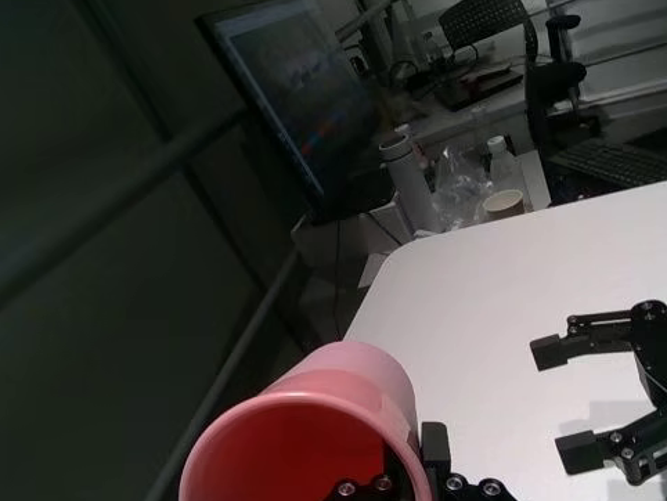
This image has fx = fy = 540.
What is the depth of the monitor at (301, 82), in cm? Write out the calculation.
Actual size ≈ 39.7 cm
Opposite edges: (253, 5), (356, 169)
Apparent size = √((356 − 253)² + (169 − 5)²) = 194 px
Depth = focal length × actual size ÷ apparent size = 540 × 39.7 ÷ 194 = 110.5 cm
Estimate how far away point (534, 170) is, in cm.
127.2
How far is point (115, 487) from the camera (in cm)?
88.7
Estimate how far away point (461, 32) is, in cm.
263.6
